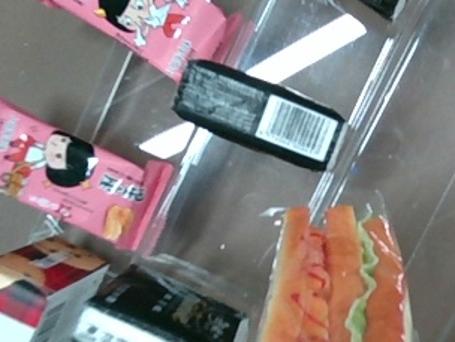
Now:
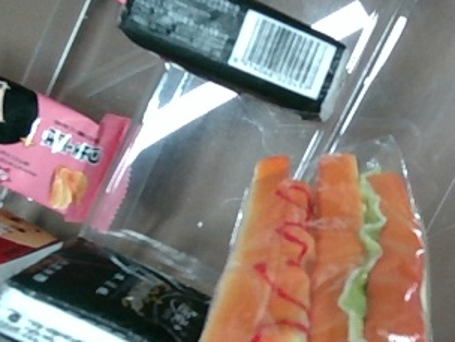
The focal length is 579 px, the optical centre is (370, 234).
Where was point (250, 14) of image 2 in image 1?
[272, 98]
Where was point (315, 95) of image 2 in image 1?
[321, 158]
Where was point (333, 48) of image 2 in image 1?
[335, 122]
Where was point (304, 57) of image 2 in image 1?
[313, 130]
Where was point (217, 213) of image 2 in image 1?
[237, 237]
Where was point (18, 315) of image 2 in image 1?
[95, 328]
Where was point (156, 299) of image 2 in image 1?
[197, 313]
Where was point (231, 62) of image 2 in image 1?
[257, 134]
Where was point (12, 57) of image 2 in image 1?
[63, 108]
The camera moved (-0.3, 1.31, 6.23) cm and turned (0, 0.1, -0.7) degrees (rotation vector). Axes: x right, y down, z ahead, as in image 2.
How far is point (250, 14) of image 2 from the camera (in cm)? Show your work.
In image 1: (272, 98)
Lens distortion: small
With the camera's turn undone = (272, 98) rotated by (0, -0.1, 0.7) degrees = (273, 97)
Shift in y = 97 - 14 = 83 px
Pixels from centre = 97 - 234 = -137 px
Depth = (focal length * move down - pixels from centre * move ahead) / shift = (579 * 1.31 - (-137) * 6.23) / 83 = (758.49 - (-853.51)) / 83 = 1612 / 83 = 19.4 cm
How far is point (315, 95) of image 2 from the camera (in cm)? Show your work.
In image 1: (321, 158)
Lens distortion: small
With the camera's turn undone = (321, 158) rotated by (0, -0.1, 0.7) degrees = (321, 157)
Shift in y = 157 - 95 = 62 px
Pixels from centre = 157 - 234 = -77 px
Depth = (focal length * move down - pixels from centre * move ahead) / shift = (579 * 1.31 - (-77) * 6.23) / 62 = (758.49 - (-479.71)) / 62 = 1238.2 / 62 = 20.0 cm
